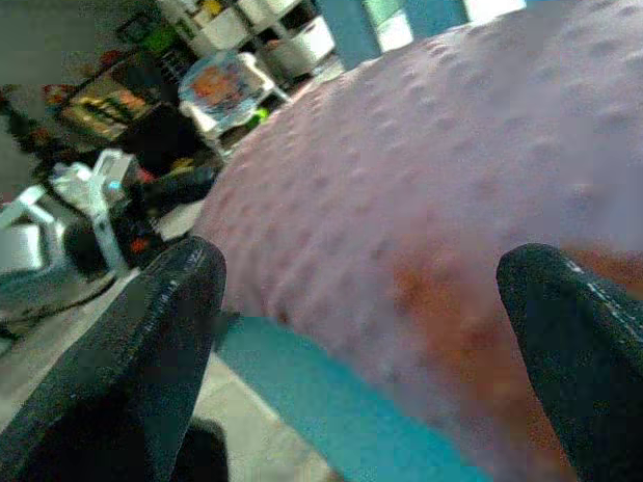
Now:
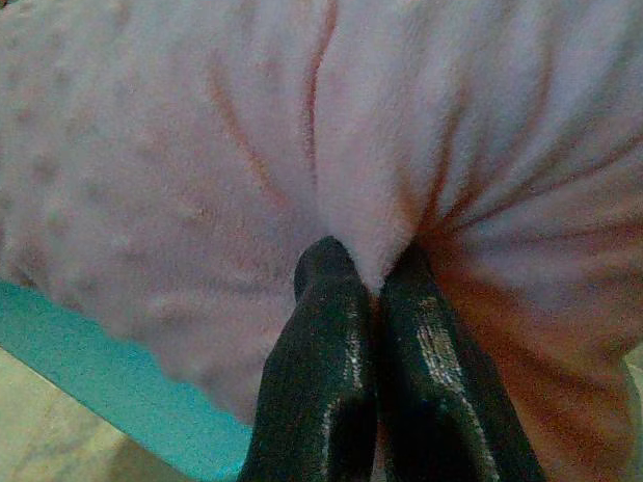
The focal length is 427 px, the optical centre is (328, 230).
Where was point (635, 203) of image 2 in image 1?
out of view
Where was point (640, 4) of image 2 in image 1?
out of view
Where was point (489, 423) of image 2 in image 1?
on the gripper
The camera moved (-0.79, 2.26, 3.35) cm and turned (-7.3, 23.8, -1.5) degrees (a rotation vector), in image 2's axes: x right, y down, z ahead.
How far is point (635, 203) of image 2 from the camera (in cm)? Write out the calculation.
Same point in image 1: out of view, so can't triangulate
Depth by eye ~ 9.0 cm
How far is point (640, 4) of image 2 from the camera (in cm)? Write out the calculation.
Same point in image 1: out of view, so can't triangulate
Depth by eye ~ 7.6 cm
